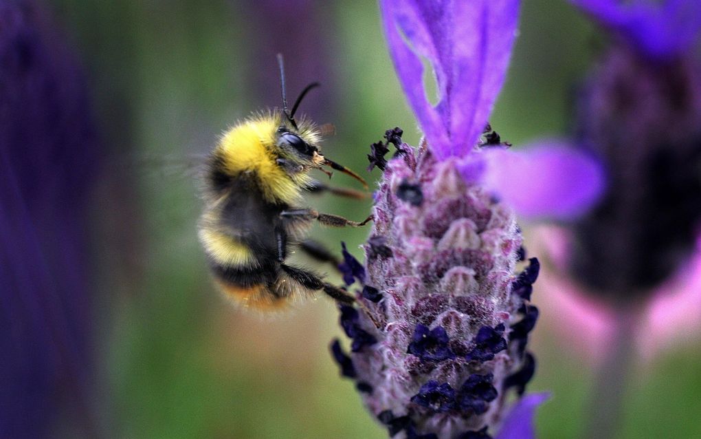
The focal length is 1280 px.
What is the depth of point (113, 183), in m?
0.098
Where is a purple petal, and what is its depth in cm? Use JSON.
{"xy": [539, 178], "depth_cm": 5.6}
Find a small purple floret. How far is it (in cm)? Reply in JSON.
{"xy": [435, 397], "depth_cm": 6.3}
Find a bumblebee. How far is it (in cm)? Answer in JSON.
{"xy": [268, 208], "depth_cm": 7.5}
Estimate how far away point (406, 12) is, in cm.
6.0
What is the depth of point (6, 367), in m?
0.087
